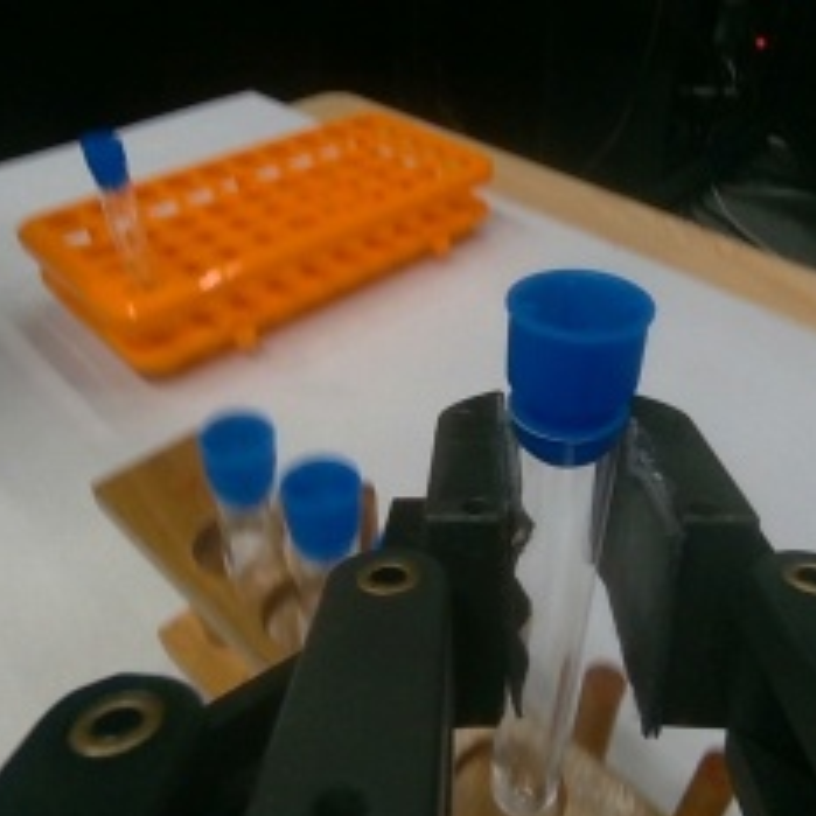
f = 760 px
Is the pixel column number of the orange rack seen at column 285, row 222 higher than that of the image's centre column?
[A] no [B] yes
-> [A] no
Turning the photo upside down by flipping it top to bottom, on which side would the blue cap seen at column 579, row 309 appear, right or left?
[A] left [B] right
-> [B] right
